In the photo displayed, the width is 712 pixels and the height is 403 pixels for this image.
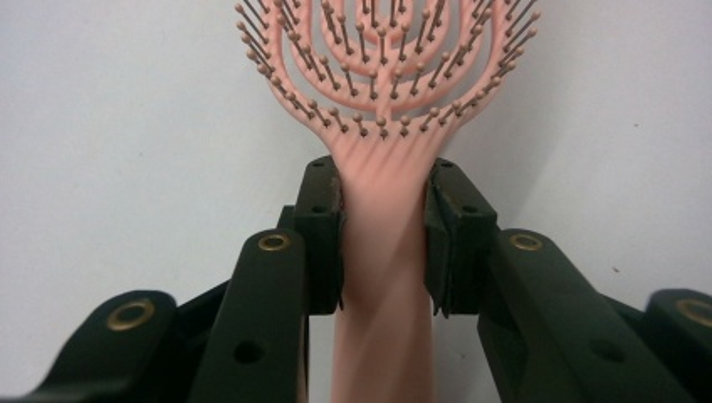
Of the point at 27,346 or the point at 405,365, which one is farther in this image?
the point at 27,346

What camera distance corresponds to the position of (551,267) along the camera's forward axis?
6.6 centimetres

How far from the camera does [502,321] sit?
2.87 inches

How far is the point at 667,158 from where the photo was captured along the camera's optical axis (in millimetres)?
114

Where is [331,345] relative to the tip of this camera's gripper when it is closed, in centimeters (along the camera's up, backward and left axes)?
(-5.4, -1.9, 1.3)

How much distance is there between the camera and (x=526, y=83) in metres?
0.134

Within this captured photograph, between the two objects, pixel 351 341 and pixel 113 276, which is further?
pixel 113 276

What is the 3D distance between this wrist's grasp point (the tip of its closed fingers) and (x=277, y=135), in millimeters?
72

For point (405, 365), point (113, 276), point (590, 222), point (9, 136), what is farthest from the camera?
point (9, 136)

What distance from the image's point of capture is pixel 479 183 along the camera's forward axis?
0.425 ft

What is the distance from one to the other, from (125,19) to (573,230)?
26.3 centimetres

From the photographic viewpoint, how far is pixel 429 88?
0.090 meters

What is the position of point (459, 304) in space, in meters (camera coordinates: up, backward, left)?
(-0.023, -0.081, -0.023)

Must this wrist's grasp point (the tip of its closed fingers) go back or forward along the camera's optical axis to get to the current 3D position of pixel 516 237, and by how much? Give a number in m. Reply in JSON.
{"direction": "back", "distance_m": 0.033}

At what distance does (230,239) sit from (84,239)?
8.6 cm

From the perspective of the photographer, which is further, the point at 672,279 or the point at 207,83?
the point at 207,83

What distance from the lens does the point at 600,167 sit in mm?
119

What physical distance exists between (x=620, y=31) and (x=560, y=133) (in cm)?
4.4

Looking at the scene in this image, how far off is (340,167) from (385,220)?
0.061 ft

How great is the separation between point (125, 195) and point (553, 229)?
0.622 ft

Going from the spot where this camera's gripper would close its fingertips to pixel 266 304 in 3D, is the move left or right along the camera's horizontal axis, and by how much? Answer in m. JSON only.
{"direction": "left", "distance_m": 0.019}

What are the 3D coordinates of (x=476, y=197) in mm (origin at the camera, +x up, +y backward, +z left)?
(1, -85, -28)

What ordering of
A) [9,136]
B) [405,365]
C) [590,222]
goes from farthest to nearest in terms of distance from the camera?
[9,136]
[590,222]
[405,365]

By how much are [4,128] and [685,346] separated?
1.074 ft

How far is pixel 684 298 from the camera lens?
0.062 meters

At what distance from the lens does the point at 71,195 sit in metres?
0.191

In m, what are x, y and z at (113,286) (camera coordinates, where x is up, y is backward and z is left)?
(-0.039, -0.167, 0.112)
